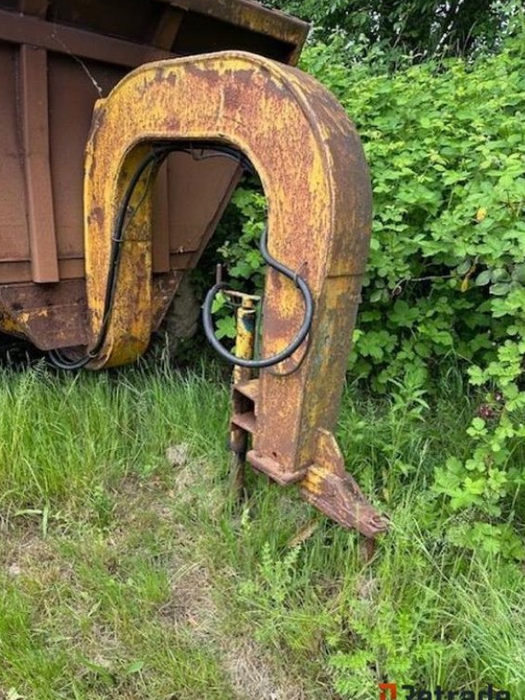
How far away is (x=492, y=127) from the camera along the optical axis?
8.39ft

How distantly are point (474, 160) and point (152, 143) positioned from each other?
135cm

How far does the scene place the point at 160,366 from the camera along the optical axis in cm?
318

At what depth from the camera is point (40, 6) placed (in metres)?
2.17

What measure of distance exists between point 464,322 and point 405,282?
340 millimetres

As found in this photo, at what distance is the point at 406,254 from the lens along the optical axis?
2.50 m

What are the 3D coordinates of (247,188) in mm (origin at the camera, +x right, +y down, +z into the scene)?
(-81, -878, 3173)

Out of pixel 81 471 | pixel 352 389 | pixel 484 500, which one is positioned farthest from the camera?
pixel 352 389

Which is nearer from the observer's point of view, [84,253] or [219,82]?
[219,82]

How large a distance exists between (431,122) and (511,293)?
1236 millimetres

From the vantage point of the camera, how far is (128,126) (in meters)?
2.12

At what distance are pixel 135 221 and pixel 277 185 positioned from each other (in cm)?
92

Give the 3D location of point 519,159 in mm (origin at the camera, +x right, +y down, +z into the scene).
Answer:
(1005, -742, 2291)

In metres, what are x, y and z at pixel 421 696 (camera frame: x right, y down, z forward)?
(0.41, 0.89, 1.48)

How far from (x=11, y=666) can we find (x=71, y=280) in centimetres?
153

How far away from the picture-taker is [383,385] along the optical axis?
275cm

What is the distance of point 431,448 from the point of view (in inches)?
92.9

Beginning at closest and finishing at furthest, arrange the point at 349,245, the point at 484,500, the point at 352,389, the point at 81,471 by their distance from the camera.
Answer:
the point at 349,245 < the point at 484,500 < the point at 81,471 < the point at 352,389

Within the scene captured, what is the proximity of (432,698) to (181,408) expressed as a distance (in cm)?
161

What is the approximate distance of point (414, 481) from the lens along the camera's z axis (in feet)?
7.02

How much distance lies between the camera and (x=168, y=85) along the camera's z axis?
1900mm

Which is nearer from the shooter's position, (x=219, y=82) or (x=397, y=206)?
(x=219, y=82)

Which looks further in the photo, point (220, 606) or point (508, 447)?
point (508, 447)
